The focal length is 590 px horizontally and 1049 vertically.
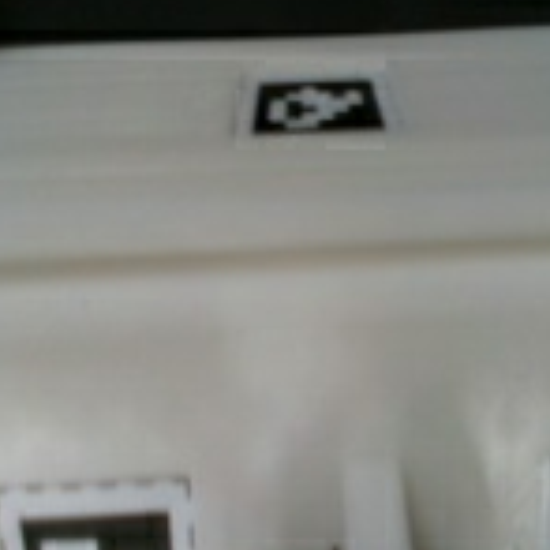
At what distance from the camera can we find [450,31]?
118 millimetres

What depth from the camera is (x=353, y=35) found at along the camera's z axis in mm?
120

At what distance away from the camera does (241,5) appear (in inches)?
4.70

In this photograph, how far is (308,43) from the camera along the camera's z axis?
120 mm

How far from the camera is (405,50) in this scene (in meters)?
0.116

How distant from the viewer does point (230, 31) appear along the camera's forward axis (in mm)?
121

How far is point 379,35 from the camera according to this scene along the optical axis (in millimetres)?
119
